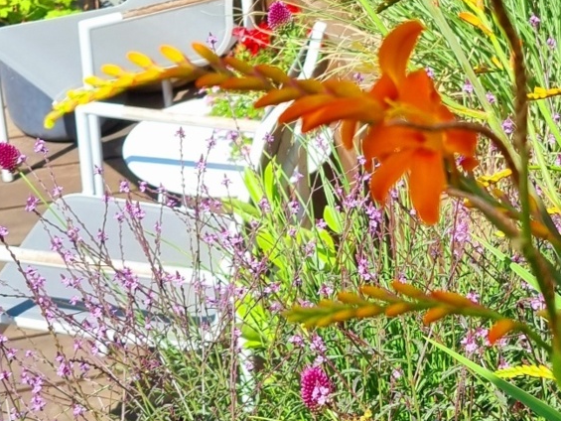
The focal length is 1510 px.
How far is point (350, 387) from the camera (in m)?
2.666
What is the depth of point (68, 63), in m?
4.482
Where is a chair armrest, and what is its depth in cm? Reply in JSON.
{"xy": [173, 118], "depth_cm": 337.5}
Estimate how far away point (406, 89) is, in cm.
143.3
